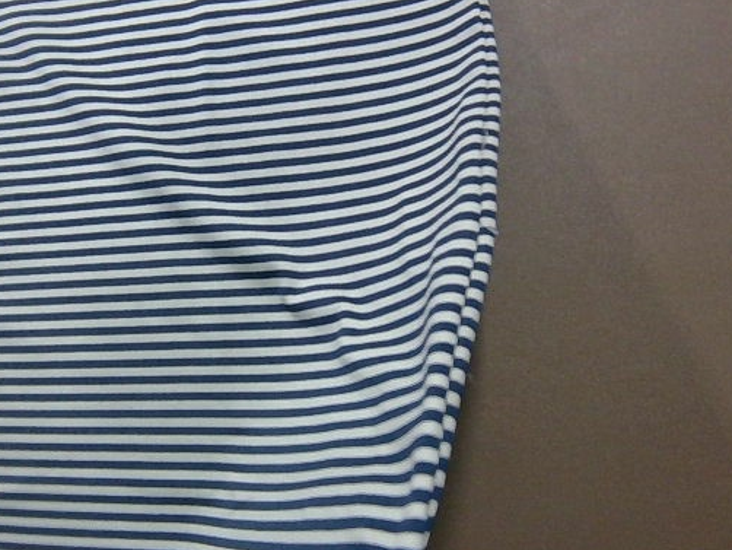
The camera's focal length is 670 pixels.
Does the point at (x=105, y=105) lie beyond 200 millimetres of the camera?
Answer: yes
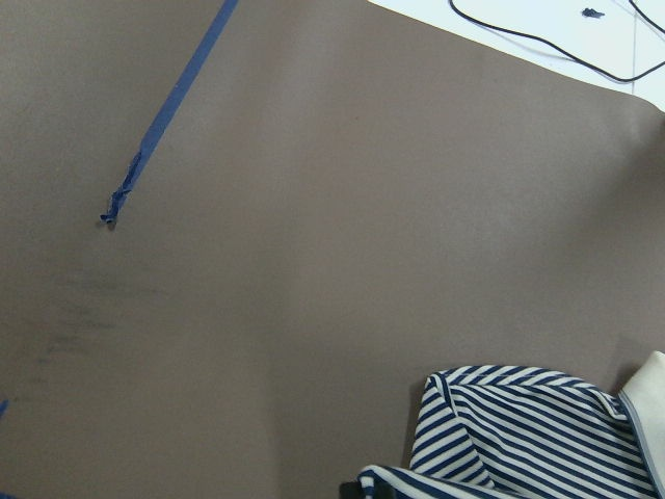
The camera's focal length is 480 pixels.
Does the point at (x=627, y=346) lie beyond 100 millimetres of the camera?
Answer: yes
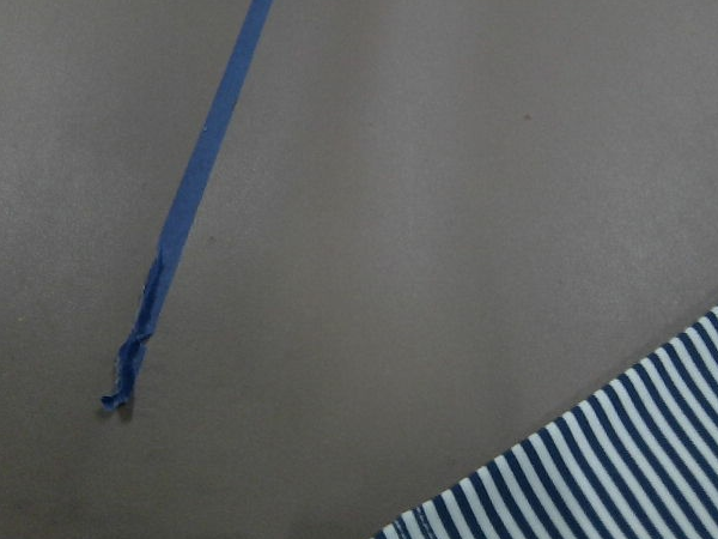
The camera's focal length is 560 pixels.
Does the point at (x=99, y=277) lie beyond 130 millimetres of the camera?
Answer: yes
